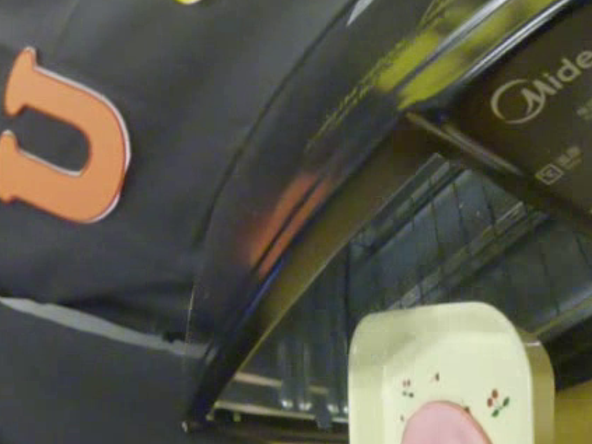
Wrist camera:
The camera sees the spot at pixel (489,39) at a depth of 8.2 cm.
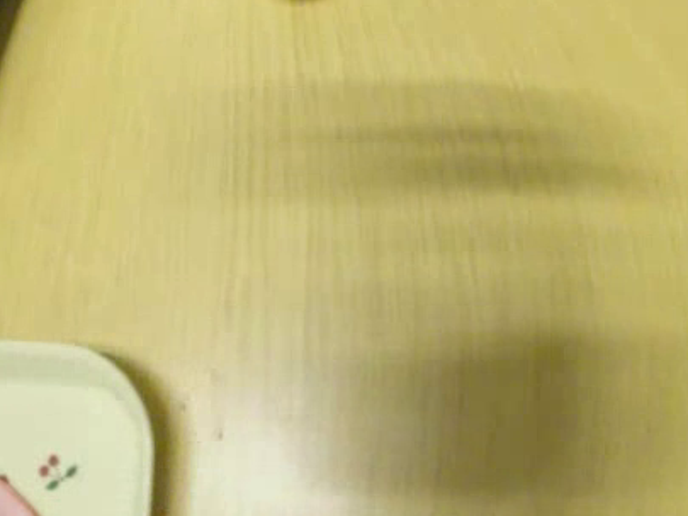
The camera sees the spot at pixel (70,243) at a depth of 17.6 cm.
